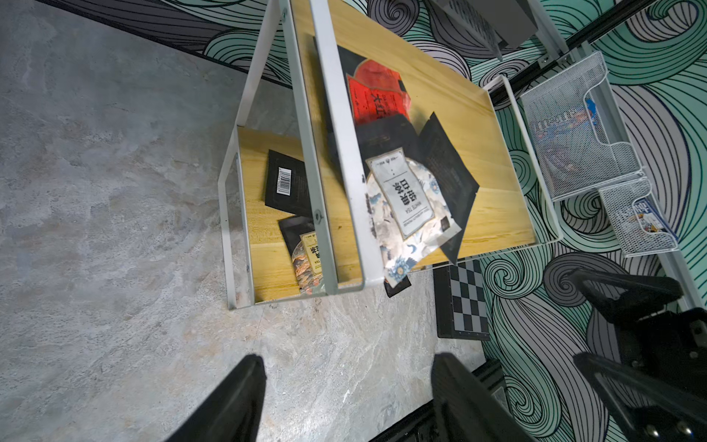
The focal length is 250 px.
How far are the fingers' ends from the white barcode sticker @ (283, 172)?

10.3 in

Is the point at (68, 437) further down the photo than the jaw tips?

yes

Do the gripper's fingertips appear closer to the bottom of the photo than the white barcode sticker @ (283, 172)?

yes

